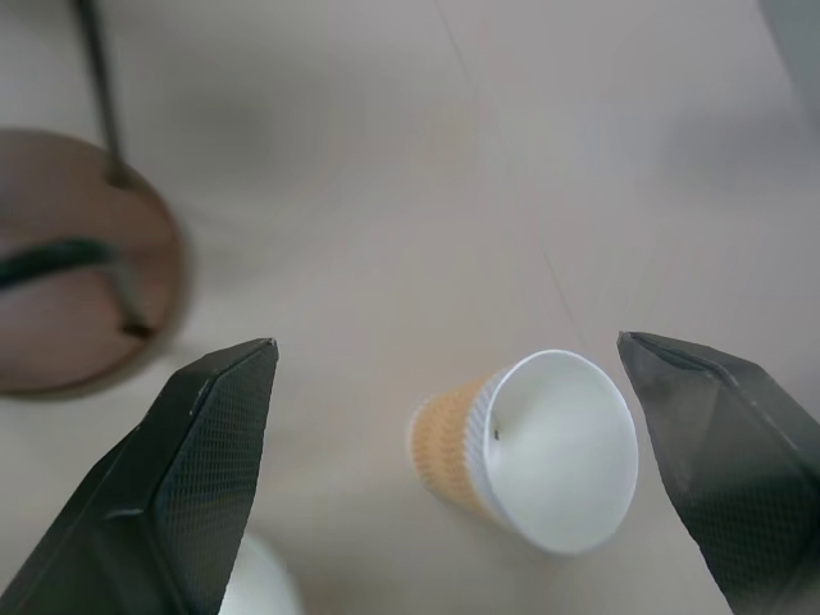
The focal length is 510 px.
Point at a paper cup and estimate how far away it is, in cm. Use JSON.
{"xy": [531, 445], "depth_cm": 25.0}
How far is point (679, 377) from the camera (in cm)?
8.0
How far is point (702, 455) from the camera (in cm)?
7.5
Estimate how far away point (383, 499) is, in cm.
25.1
